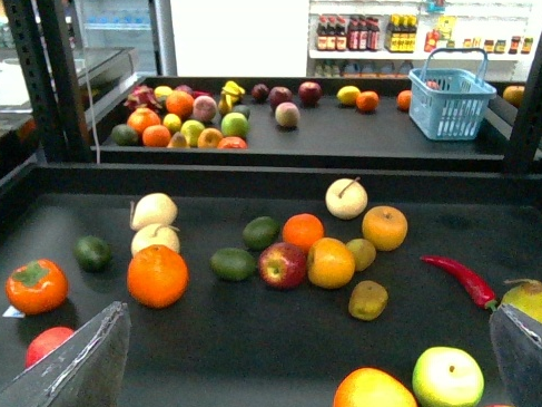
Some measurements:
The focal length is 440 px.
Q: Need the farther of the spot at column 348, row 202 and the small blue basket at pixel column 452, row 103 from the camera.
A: small blue basket at pixel column 452, row 103
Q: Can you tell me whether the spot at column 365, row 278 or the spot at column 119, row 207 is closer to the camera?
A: spot at column 365, row 278
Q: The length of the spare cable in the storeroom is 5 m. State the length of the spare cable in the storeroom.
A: The spare cable in the storeroom is 5 m long.
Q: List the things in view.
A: Assorted fruit, a red chilli, a basket, bottles, jars, shelves, gripper fingers
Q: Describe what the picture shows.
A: Assorted fruit and a red chilli are spread out on a dark surface, with more fruit, a basket and shelves of bottles behind them.
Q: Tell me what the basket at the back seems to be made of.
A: The basket seems to be made of plastic.
